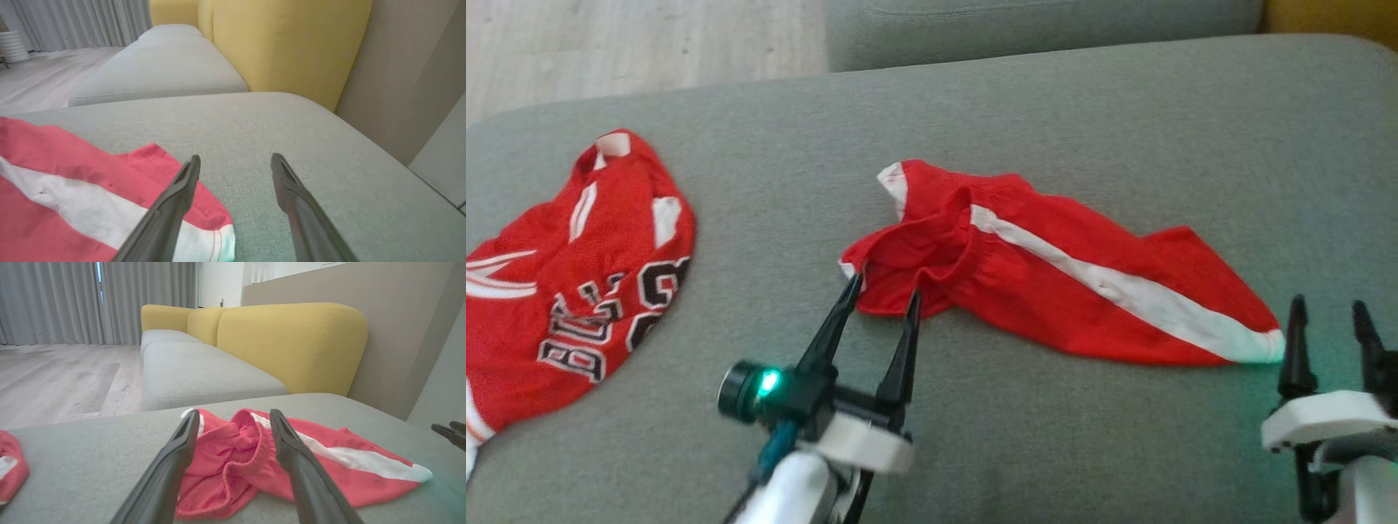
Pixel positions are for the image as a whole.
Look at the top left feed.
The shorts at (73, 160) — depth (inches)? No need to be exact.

about 6 in

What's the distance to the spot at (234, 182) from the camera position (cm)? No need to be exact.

about 20 cm

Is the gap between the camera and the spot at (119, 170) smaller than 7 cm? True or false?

false

